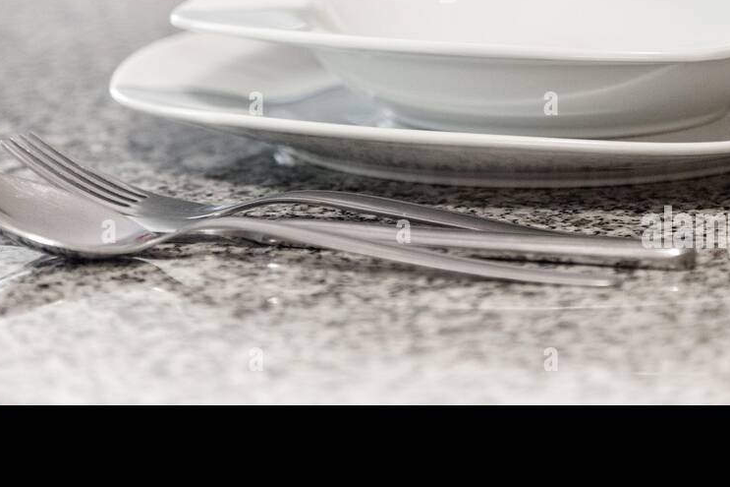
- depth reading for the fork: 0.568 m
- depth of the spoon: 0.576 m
- depth at the surface at column 571, row 337: 0.528 m
